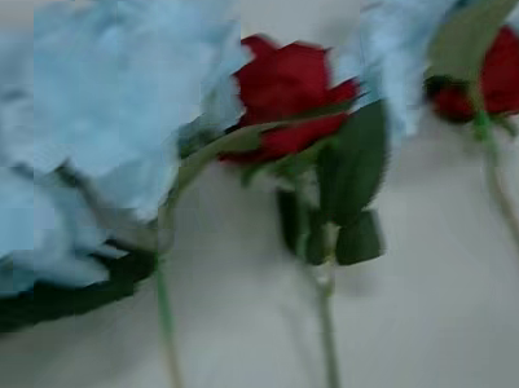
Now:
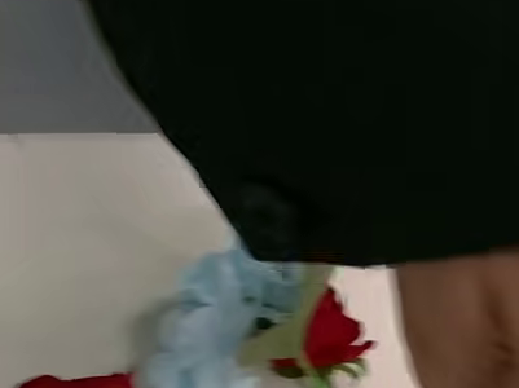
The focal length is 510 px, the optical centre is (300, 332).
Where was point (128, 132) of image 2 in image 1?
out of view
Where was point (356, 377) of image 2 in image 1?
[514, 135]
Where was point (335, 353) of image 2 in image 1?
[504, 100]
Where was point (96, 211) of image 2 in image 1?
out of view
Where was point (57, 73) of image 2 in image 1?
out of view
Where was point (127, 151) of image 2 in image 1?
out of view
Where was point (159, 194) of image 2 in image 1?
out of view
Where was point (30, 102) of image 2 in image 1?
out of view
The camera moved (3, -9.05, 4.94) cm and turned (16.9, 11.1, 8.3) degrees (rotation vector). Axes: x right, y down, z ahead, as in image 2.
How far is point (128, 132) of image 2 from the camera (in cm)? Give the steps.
Same point in image 1: out of view, so can't triangulate
Depth by eye ≈ 44.9 cm
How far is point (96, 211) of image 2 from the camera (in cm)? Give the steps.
Same point in image 1: out of view, so can't triangulate
Depth by eye ≈ 38.8 cm
